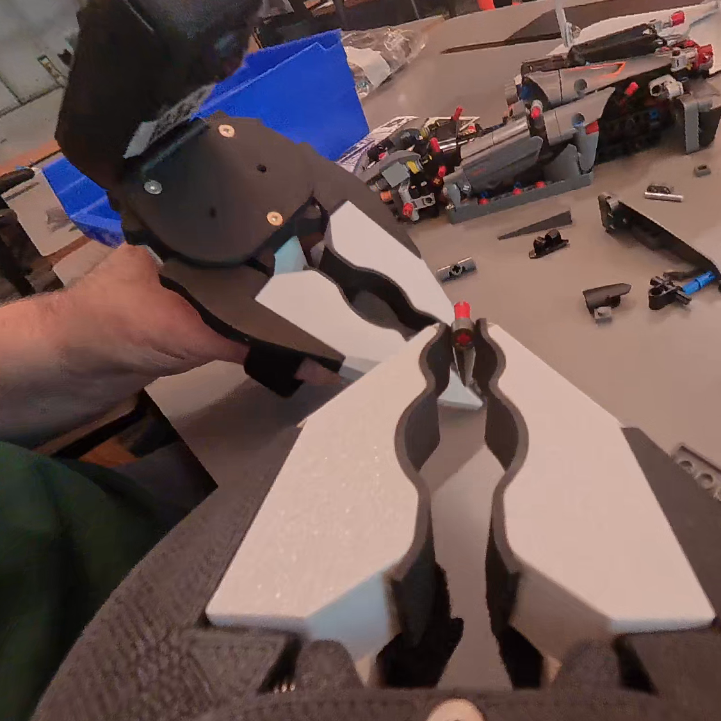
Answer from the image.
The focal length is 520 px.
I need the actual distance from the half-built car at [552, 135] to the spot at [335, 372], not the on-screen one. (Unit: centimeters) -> Roughly 21.4 cm.
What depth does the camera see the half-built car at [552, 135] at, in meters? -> 0.313 m, roughly.
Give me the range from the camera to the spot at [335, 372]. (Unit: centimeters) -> About 23.1 cm.
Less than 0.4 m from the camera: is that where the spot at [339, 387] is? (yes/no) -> yes
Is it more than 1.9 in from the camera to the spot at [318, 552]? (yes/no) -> yes
